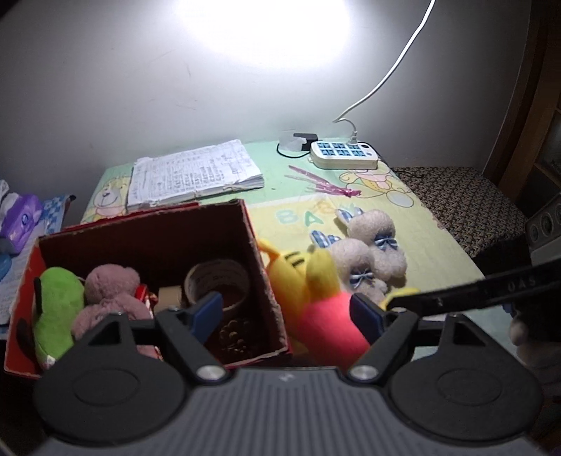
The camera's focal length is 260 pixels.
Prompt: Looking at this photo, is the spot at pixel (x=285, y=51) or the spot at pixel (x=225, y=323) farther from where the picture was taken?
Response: spot at pixel (x=285, y=51)

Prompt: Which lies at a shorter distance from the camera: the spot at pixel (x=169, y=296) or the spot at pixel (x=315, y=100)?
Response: spot at pixel (x=169, y=296)

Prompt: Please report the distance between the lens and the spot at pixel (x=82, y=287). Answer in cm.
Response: 23.7

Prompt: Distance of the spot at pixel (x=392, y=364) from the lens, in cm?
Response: 6.3

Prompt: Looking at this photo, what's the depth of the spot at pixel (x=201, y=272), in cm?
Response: 32.6

